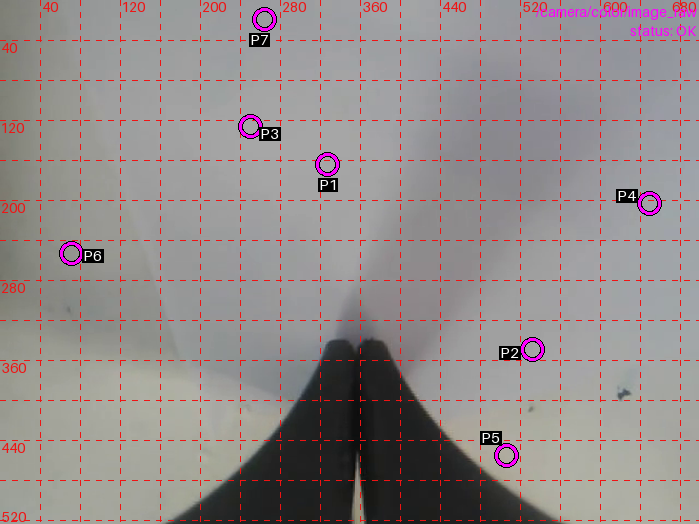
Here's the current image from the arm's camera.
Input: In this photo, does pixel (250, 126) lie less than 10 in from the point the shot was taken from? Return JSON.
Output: {"estimate": true}
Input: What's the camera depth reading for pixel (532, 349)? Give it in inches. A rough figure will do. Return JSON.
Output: {"estimate_in": 5}
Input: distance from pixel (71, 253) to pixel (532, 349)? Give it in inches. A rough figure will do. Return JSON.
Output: {"estimate_in": 4}
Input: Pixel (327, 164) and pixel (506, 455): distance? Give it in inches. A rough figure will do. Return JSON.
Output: {"estimate_in": 3}
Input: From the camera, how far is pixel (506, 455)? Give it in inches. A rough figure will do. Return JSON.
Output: {"estimate_in": 5}
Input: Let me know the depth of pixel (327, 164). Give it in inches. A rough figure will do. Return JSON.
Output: {"estimate_in": 5}
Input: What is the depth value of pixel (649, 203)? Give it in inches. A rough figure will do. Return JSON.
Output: {"estimate_in": 5}
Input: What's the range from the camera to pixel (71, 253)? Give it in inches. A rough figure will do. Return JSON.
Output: {"estimate_in": 5}
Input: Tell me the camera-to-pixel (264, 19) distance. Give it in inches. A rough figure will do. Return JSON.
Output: {"estimate_in": 4}
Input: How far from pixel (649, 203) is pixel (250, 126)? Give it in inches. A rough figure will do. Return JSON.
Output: {"estimate_in": 4}
